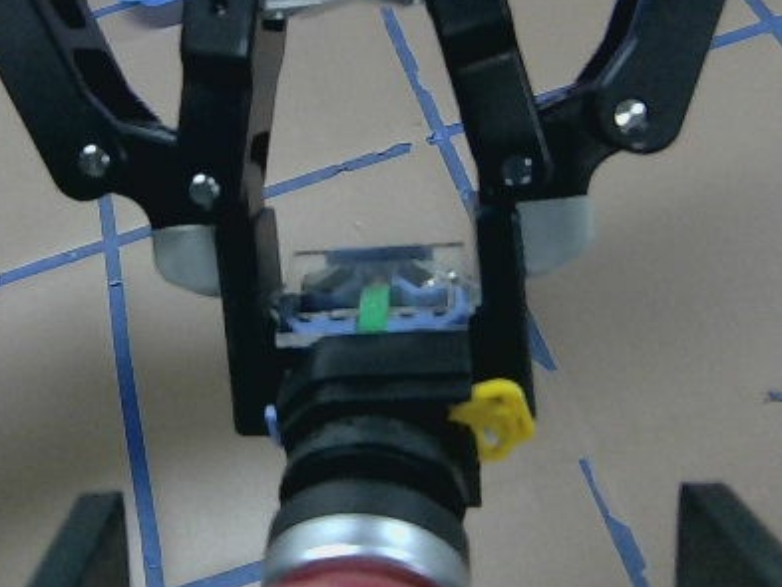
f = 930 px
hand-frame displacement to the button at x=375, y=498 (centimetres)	left by 0.5, then up by 1.2, then back by 2.0
